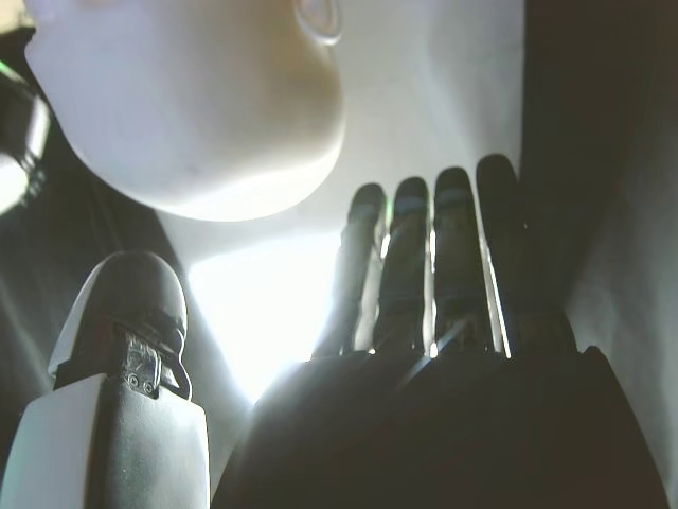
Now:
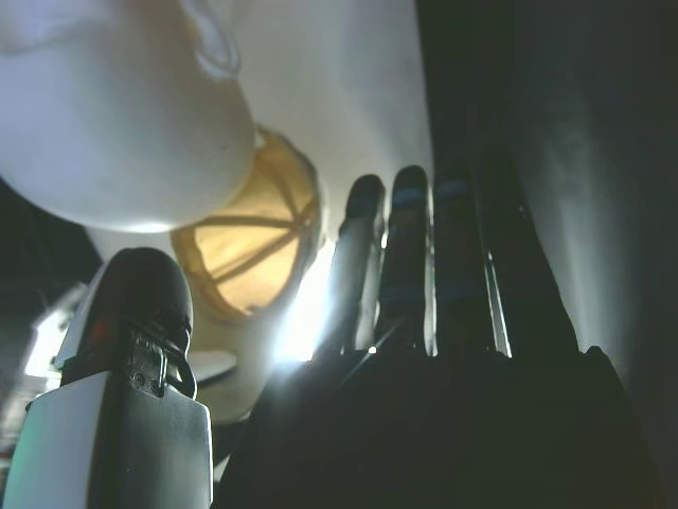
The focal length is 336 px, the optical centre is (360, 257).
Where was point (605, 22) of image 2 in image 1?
out of view
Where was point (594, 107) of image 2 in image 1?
out of view
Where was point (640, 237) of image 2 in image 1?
out of view
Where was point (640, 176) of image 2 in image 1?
out of view
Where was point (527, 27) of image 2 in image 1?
out of view
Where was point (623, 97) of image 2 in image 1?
out of view
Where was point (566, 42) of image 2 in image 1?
out of view
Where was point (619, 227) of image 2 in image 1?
out of view
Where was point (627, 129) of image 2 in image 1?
out of view
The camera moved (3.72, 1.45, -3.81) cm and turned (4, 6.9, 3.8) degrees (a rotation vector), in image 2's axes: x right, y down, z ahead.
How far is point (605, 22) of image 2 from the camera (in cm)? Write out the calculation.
In image 1: out of view, so can't triangulate
Depth by eye: about 34.2 cm
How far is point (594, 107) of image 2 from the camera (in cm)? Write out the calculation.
In image 1: out of view, so can't triangulate
Depth by eye: about 37.2 cm
